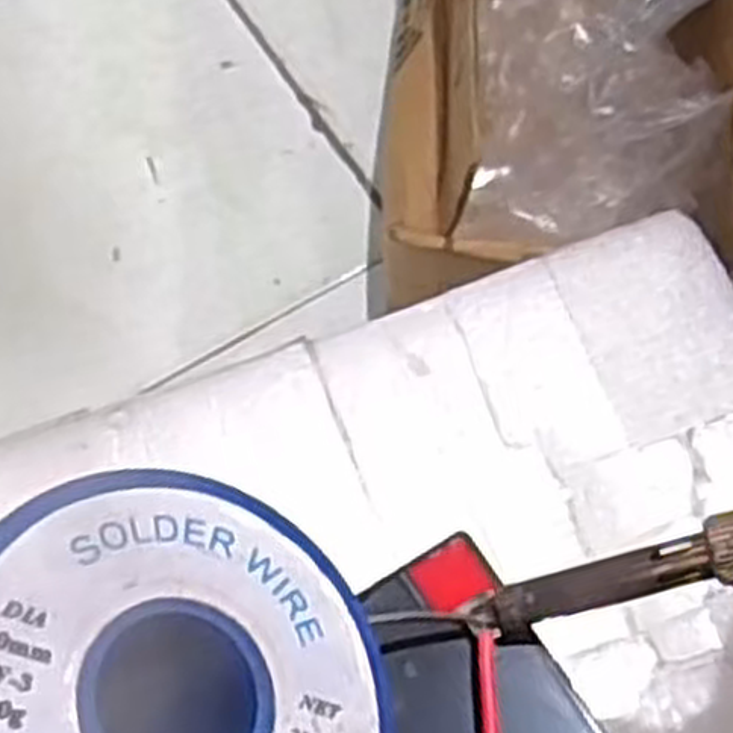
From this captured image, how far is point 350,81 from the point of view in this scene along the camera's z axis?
2.575 ft

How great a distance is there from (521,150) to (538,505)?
42.6 centimetres

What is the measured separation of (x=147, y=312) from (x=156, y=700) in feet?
1.946

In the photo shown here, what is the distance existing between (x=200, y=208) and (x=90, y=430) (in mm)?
419

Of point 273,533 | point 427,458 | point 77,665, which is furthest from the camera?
point 427,458

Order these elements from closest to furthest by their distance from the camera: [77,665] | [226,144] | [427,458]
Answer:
[77,665] → [427,458] → [226,144]

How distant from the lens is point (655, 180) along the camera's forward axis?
66.1 cm

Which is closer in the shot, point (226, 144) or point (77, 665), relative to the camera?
point (77, 665)

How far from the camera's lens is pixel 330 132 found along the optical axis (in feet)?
2.532

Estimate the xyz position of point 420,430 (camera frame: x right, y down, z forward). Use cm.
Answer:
(1.6, 1.9, 35.0)

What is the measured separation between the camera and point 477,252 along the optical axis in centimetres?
60.9

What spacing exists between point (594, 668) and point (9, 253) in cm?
53.5

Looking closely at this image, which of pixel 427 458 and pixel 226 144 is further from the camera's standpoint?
pixel 226 144

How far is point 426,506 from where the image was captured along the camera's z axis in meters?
0.341

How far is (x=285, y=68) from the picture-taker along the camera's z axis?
31.33 inches

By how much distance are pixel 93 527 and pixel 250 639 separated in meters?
0.026

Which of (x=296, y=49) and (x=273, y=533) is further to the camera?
(x=296, y=49)

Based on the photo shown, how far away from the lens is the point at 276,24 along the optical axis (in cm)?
80.9

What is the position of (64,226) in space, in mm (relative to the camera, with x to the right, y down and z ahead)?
(-198, -92, 748)

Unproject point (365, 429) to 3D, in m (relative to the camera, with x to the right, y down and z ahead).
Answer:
(0.000, 0.019, 0.350)

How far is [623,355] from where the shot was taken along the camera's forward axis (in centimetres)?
35.3

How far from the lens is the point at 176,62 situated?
803 mm

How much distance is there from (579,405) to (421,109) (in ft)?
1.186
